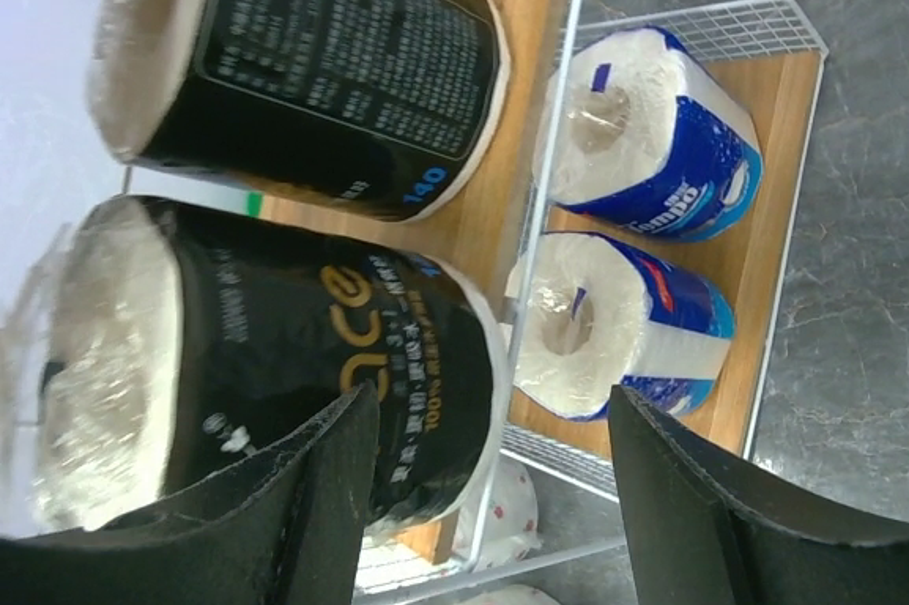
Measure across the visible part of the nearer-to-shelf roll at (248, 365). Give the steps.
Physical span ≈ 12.4 cm
Edges: (50, 361), (506, 372)
Apparent span = √((506 − 50)² + (372 − 361)²) = 456 px
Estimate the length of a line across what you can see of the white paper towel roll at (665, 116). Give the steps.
Physical span ≈ 10.7 cm
Edges: (645, 232), (679, 43)
Apparent span = √((679 − 645)² + (232 − 43)²) = 192 px
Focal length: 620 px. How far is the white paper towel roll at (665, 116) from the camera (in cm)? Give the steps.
Depth = focal length × physical span / apparent span = 620 × 10.7 / 192 = 34.6 cm
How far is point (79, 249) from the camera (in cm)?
14.8
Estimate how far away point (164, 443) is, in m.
0.124
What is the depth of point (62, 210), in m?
0.685
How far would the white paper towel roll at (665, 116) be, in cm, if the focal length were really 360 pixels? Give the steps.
Depth = focal length × physical span / apparent span = 360 × 10.7 / 192 = 20.1 cm
